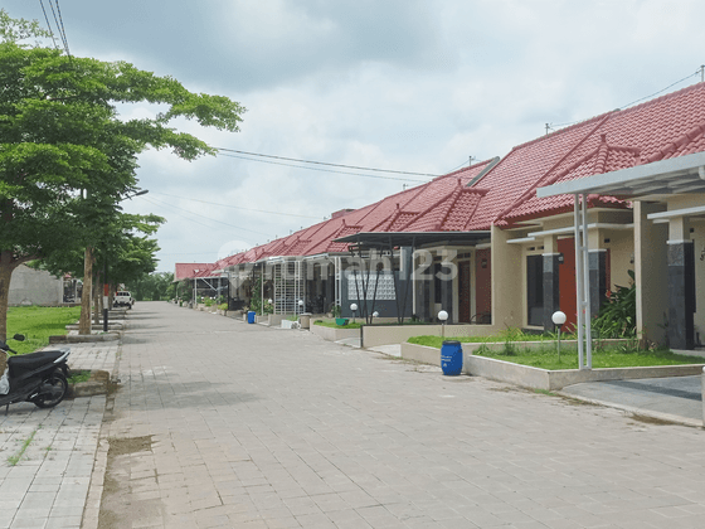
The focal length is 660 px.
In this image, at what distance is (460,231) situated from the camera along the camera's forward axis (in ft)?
68.2

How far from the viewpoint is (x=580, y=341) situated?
37.9 feet

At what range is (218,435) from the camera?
26.8 feet

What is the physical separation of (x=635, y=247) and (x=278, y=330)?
57.1 ft

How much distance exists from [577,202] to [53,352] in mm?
8943

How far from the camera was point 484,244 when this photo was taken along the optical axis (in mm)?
21619

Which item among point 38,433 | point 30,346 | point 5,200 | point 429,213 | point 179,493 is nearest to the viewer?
point 179,493

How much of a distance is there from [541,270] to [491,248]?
1576 millimetres

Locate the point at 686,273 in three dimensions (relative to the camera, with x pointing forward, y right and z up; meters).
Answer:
(13.41, 6.68, -0.19)

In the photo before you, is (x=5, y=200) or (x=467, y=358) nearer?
(x=5, y=200)

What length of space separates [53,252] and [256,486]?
24.0ft

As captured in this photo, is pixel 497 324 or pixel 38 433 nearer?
pixel 38 433

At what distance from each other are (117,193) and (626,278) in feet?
41.7

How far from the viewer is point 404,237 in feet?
66.7

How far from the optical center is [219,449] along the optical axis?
7.44 m

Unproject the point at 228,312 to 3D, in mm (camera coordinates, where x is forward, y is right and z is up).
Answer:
(43387, -8153, -3186)

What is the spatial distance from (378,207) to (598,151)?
19.9 m

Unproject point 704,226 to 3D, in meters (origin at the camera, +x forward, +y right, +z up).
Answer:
(14.24, 7.46, 0.81)

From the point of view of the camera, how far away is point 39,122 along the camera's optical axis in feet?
33.6

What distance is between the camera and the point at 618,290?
1628cm

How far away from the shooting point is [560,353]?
14191 millimetres

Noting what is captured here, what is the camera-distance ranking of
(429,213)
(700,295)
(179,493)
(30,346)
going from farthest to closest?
(429,213) → (30,346) → (700,295) → (179,493)

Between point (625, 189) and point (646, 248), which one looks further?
point (646, 248)
